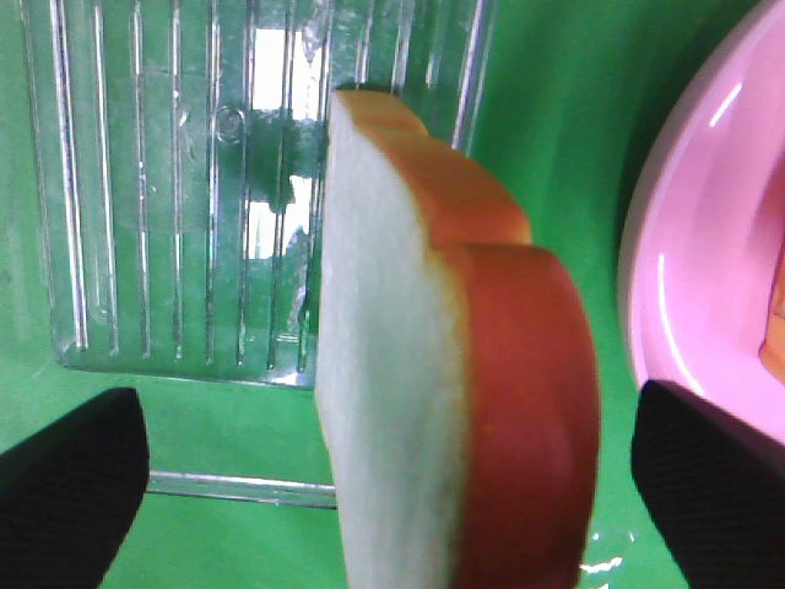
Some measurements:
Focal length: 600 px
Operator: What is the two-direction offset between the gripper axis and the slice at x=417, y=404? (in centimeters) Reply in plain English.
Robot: For the TCP to aim directly at the slice at x=417, y=404, the required in-plane correction is 0.4 cm to the right and 2.2 cm up.
